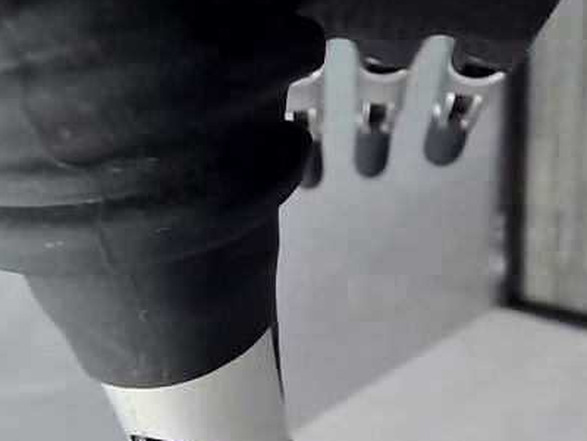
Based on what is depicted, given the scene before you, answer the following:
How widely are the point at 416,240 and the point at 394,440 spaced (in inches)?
10.80

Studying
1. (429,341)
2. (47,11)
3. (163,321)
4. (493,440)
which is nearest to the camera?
(47,11)

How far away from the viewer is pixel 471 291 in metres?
0.761

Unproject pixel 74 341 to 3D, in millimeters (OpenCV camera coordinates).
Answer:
(-32, 18, 69)

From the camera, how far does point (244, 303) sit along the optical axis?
69mm

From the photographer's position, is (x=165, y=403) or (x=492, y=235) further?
(x=492, y=235)

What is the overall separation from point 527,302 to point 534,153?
25.8 centimetres

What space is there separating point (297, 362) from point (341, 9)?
0.534 metres

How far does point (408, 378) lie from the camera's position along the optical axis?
618 mm

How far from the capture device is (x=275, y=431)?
8.7 cm

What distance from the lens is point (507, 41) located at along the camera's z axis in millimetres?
78

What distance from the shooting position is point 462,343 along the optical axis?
0.658 metres

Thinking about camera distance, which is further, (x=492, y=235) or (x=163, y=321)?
(x=492, y=235)

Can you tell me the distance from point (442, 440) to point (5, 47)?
1.870 feet

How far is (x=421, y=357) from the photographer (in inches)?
25.58

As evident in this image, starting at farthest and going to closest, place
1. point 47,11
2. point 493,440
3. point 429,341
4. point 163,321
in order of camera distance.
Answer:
point 429,341 → point 493,440 → point 163,321 → point 47,11

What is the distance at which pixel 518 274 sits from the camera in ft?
2.630

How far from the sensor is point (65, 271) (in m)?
0.057

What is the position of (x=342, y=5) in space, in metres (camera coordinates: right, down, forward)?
(0.008, -0.033, 0.068)

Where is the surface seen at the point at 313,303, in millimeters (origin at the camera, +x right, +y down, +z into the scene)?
(26, 104, 558)

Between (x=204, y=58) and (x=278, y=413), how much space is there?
0.221ft

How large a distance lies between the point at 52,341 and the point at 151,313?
39.7cm
